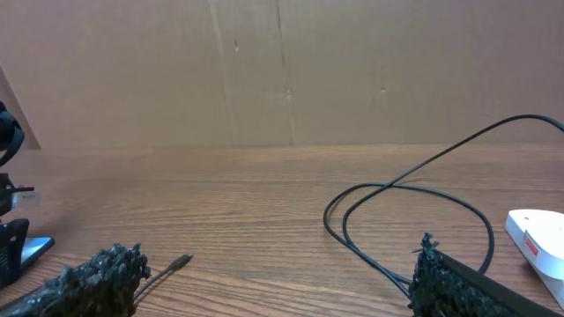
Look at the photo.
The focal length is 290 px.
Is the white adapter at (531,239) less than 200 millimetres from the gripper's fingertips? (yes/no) No
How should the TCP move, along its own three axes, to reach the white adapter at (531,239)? 245 millimetres right, 116 millimetres down and 148 millimetres forward
